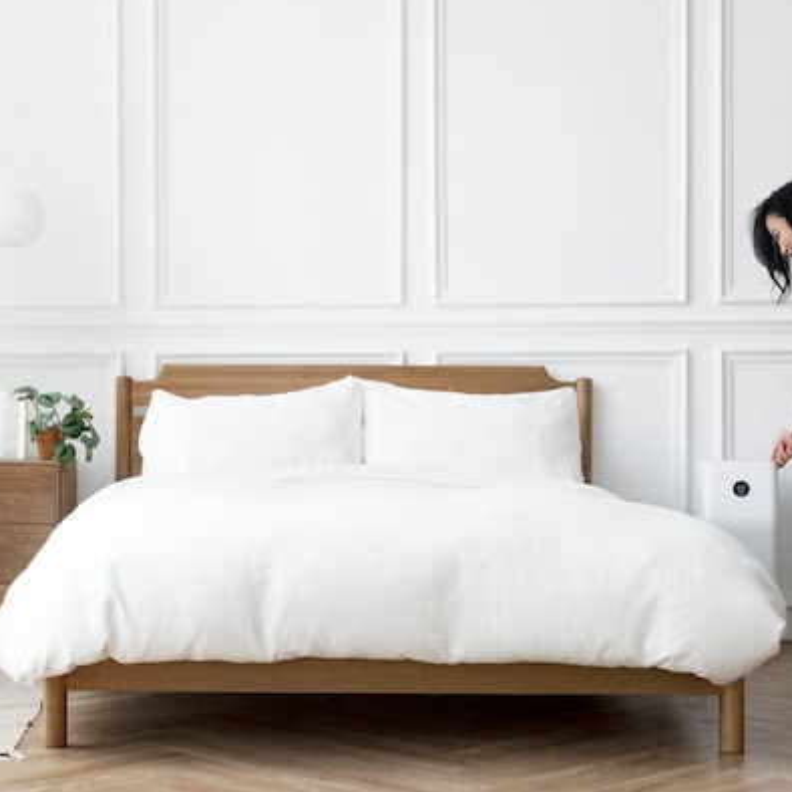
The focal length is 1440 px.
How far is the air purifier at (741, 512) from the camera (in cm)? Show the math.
Opposite edges: (769, 462), (769, 573)
Actual size: about 38.6 cm
Size in the image = 573 - 462 = 111 px
Depth = focal length * actual size / size in the image = 1440 * 38.6 / 111 = 500.8 cm
